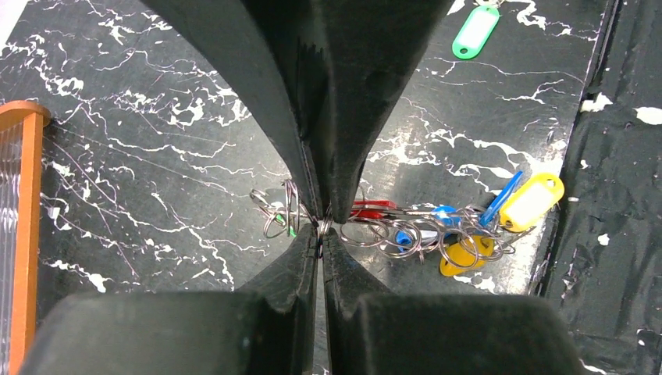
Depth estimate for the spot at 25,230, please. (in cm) Estimated at 33.6 cm.
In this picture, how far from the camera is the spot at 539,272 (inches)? Its depth is about 8.6 in.
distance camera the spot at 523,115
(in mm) Maybe 243 mm.
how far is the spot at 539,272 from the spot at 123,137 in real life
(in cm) Just about 40.0 cm.
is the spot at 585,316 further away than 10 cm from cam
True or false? True
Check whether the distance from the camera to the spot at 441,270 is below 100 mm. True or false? False
